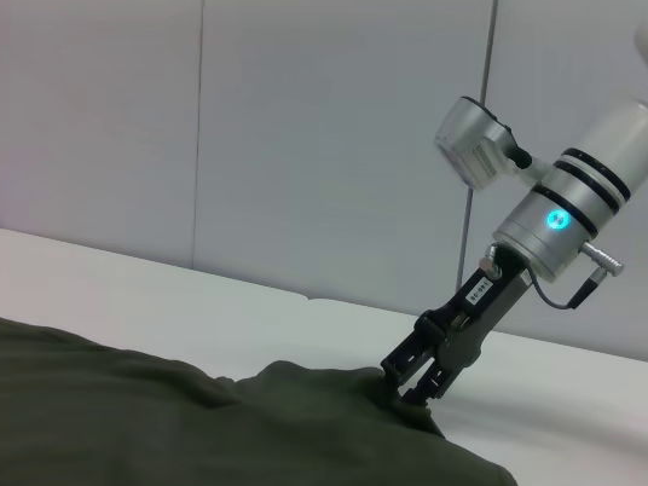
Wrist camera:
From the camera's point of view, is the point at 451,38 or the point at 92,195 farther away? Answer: the point at 92,195
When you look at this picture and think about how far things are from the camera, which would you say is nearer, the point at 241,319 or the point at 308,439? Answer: the point at 308,439
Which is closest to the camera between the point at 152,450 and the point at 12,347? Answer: the point at 152,450
